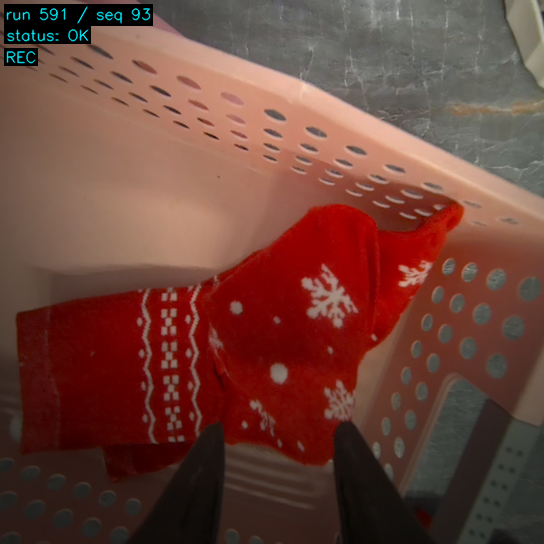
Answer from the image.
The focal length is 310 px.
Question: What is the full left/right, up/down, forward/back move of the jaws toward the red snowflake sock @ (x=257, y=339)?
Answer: Left 0.6 centimetres, up 0.6 centimetres, forward 3.9 centimetres.

